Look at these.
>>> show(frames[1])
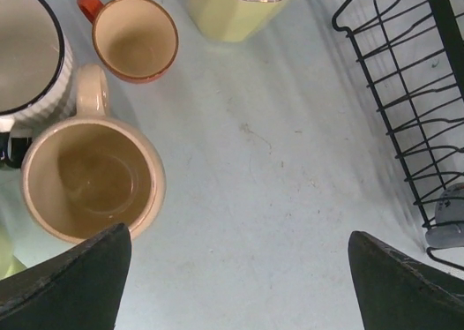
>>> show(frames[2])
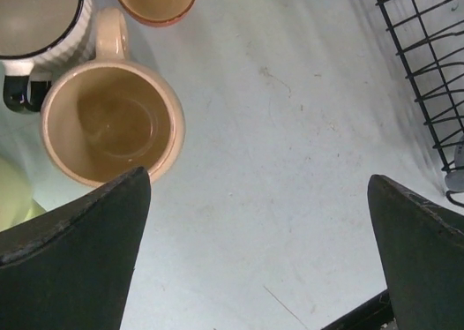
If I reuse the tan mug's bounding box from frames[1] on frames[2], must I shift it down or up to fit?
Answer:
up
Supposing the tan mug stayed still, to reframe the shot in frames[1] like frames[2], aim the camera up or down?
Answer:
down
